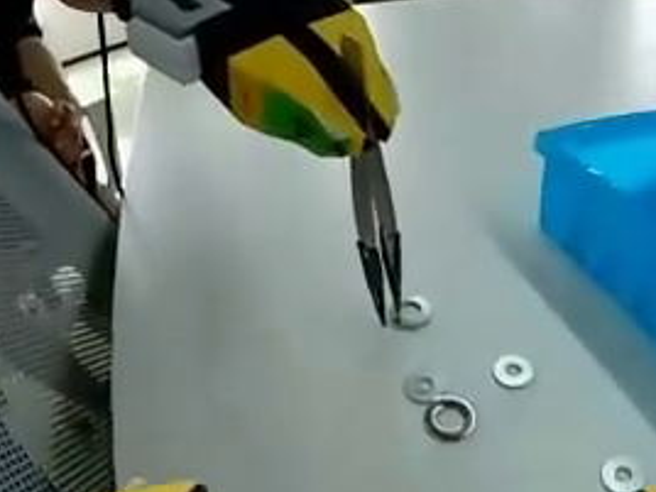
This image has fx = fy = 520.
Is the distance from the camera to pixel [82, 400] smaller than the distance from the camera to the tweezers at [375, 231]? Reply YES or NO.
Answer: NO
I want to know how far pixel [495, 265] is from the camera. Give it in inches.
Answer: 9.5
How far from the camera would you say pixel [221, 488] is (inches)?
Answer: 6.6
Can you tell how far pixel [615, 248] is from the camera (inches)?
Answer: 7.9
How long would a straight line from pixel [221, 488] to the tweezers at [375, 231] be (inches)?
Answer: 4.2
Which would the camera see as farther away: pixel [517, 339] or pixel [444, 140]?
Answer: pixel [444, 140]
Q: distance between pixel [444, 140] and pixel [517, 339] (inches)?
Answer: 7.3
distance from camera to pixel [258, 135] (inches)?
Answer: 15.6
